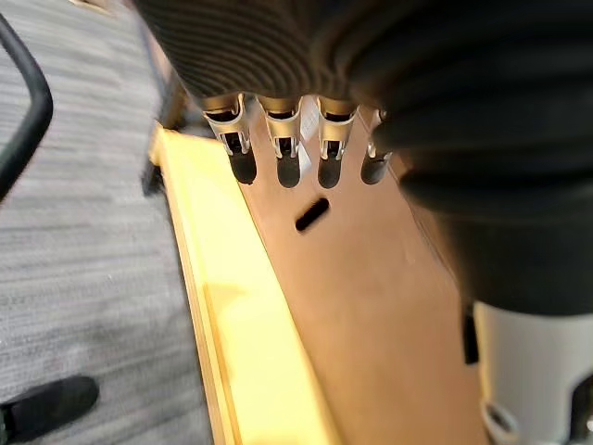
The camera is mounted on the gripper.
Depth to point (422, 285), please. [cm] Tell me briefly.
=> I'd say 29.7 centimeters.
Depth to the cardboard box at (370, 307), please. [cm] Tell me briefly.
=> I'd say 34.6 centimeters.
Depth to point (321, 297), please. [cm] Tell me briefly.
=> I'd say 40.4 centimeters.
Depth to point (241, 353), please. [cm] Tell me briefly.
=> I'd say 39.4 centimeters.
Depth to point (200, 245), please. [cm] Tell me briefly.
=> I'd say 44.1 centimeters.
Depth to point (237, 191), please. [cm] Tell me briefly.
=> I'd say 53.5 centimeters.
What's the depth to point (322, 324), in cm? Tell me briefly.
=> The camera is 40.6 centimeters from point (322, 324).
